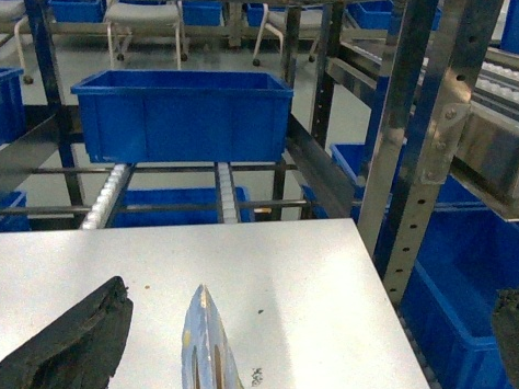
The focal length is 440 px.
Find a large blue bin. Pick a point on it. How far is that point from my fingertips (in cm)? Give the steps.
Where the fingertips would meet: pixel (312, 292), depth ≈ 10.1 cm
Large blue bin: pixel (140, 115), depth ≈ 95.4 cm
Ahead = object depth − fingertip depth = 95.4 − 10.1 = 85.3 cm
Right of the fingertips ≈ -29.8 cm
Down from the fingertips ≈ -19.0 cm
Distance = √(ahead² + right² + down²) = √(85.3² + (-29.8)² + (-19.0)²) = 92.3 cm
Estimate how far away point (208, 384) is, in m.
0.245
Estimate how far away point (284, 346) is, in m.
0.444
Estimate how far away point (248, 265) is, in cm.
54.3
